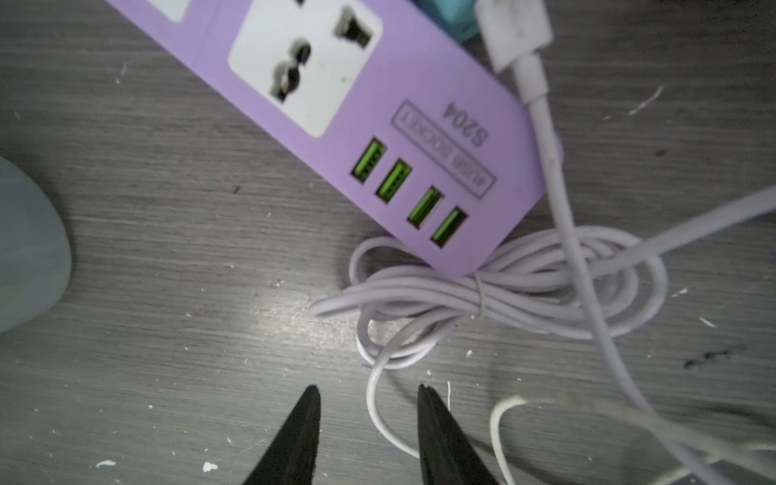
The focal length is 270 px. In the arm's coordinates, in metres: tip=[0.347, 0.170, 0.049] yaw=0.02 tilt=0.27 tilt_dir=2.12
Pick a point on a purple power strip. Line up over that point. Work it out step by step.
Purple power strip: pixel (427, 102)
Where the gripper would land: (381, 367)
Gap right in the image ≈ 0.013 m
Gap up in the image ≈ 0.090 m
Image right, in the arm's axes = (cos(yaw), sin(yaw)) = (cos(0.02), sin(0.02)) = (1.000, 0.020)
Image up, in the arm's axes = (-sin(yaw), cos(yaw)) = (-0.020, 1.000)
Move = gap right × image right + gap up × image up = 0.013 × (1.000, 0.020) + 0.090 × (-0.020, 1.000) = (0.011, 0.090) m
Goal = tip + move = (0.347, 0.170) + (0.011, 0.090) = (0.358, 0.260) m
Distance to move = √(0.011² + 0.090²) = 0.091 m
Lined up to begin with (within 0.02 m)? 0.091 ≥ 0.02, so no
